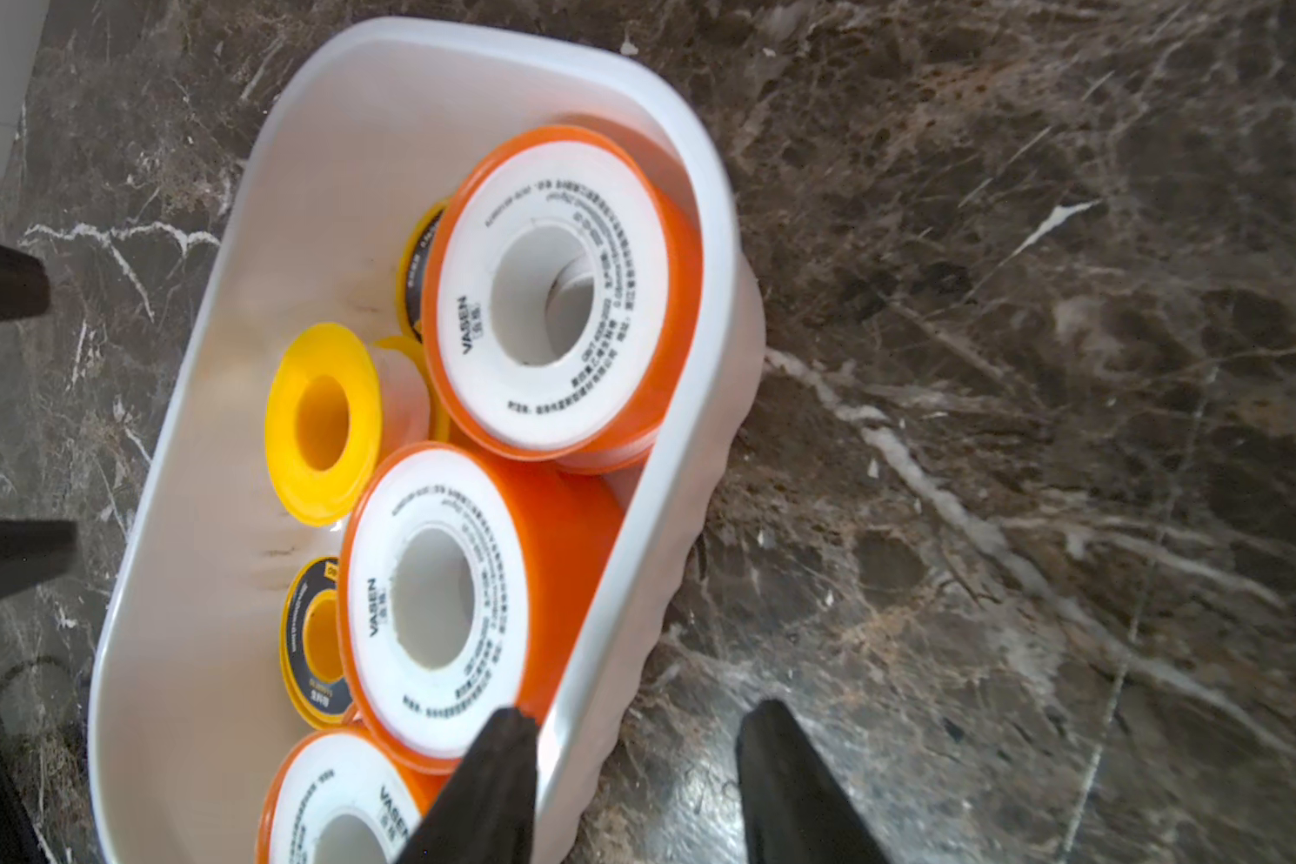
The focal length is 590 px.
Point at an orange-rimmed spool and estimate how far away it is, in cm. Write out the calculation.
Position in the image: (479, 539)
Opposite edges: (395, 758), (508, 460)
Size in pixels = sqrt((508 - 395)^2 + (758 - 460)^2) = 319 px
True size: about 7.4 cm
Depth = focal length * true size / size in pixels = 590 * 7.4 / 319 = 13.7 cm
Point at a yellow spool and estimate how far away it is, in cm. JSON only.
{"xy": [346, 394], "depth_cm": 17.5}
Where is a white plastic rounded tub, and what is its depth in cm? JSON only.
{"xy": [410, 97], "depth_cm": 16.9}
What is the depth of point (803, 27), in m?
0.168
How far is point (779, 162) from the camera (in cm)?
16.8
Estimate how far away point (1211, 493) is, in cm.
11.8
